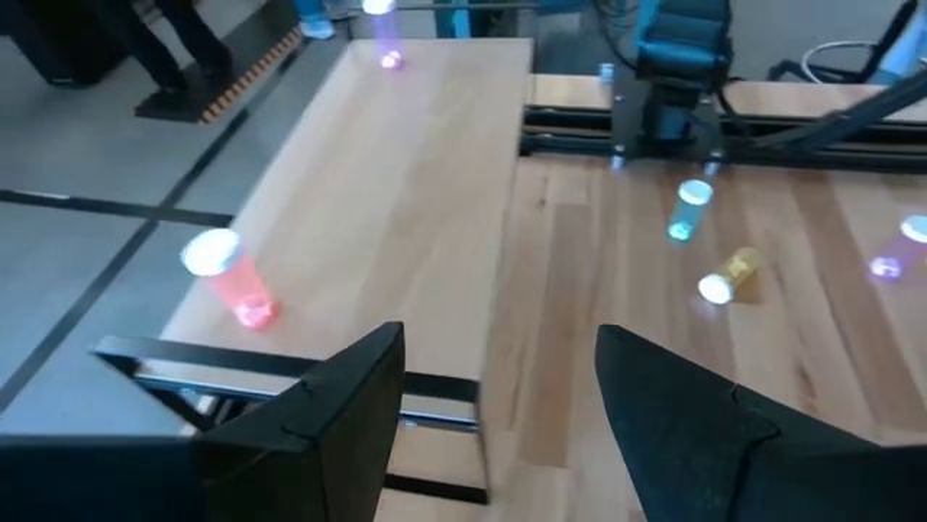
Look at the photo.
Tell me whether the pink medicine bottle at x=217, y=261 or the yellow bottle at x=719, y=283 is closer to the end effector's fingertips.
The pink medicine bottle.
